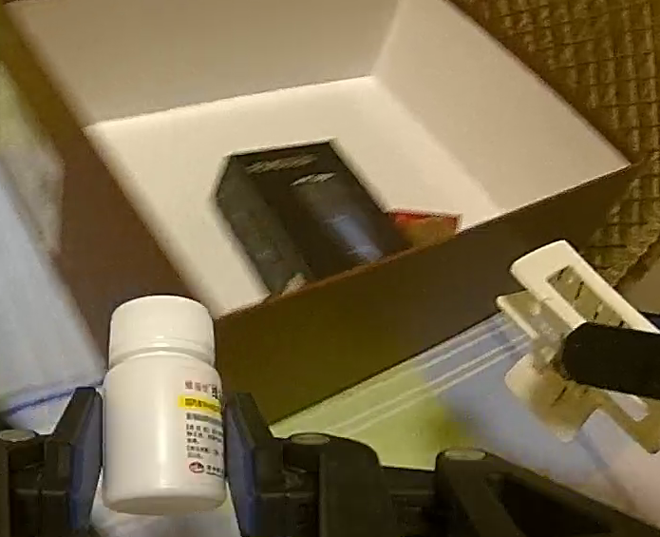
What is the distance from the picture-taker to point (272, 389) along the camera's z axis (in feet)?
1.029

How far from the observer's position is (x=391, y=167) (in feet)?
1.770

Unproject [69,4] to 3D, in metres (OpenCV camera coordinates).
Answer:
(-0.147, -0.155, 0.372)

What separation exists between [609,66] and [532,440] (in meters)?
0.613

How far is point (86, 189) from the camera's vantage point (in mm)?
291

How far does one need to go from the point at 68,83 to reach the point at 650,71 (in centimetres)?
70.5

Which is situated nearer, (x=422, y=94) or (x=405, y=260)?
(x=405, y=260)

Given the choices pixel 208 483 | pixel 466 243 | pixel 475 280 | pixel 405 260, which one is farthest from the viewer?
pixel 475 280

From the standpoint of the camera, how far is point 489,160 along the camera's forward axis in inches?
21.50

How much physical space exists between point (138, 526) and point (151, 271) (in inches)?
4.79

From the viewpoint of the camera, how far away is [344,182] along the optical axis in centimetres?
43.0

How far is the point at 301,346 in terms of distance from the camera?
11.66 inches

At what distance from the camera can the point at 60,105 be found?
0.293m

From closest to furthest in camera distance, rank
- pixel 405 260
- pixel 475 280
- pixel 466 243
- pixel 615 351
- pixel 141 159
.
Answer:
pixel 615 351 → pixel 405 260 → pixel 466 243 → pixel 475 280 → pixel 141 159

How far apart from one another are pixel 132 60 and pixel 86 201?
0.177m

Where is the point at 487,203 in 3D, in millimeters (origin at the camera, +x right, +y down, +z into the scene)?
(126, -49, 553)

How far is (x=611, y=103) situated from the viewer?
85.6 centimetres

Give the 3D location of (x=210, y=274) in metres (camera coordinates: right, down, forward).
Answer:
(-0.069, 0.003, 0.408)

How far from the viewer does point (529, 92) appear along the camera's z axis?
50.1 cm

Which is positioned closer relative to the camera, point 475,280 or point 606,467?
point 475,280

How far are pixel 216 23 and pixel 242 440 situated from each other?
394 mm

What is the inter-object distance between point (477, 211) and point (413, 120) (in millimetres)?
106
